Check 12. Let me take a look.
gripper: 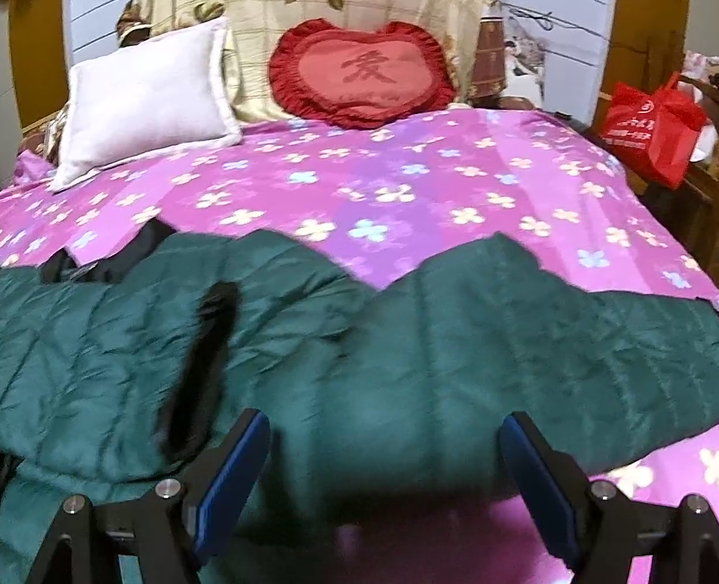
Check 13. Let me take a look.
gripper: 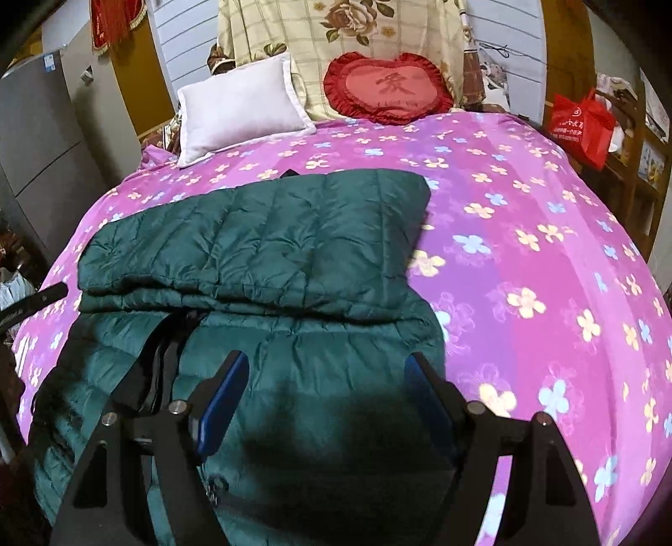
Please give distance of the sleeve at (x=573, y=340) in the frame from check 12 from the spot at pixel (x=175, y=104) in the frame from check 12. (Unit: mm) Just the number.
761
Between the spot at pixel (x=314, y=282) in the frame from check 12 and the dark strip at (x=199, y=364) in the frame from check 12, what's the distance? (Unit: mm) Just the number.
97
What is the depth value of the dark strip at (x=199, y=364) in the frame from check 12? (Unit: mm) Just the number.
173
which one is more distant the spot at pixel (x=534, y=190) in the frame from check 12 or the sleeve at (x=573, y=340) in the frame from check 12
spot at pixel (x=534, y=190) in the frame from check 12
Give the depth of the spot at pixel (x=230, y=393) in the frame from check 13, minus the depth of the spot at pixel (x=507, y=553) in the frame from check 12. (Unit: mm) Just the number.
-43
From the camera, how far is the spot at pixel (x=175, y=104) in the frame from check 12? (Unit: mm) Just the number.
586
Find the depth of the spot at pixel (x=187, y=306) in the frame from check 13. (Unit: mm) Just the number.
198
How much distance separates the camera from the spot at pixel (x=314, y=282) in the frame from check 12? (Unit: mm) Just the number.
240
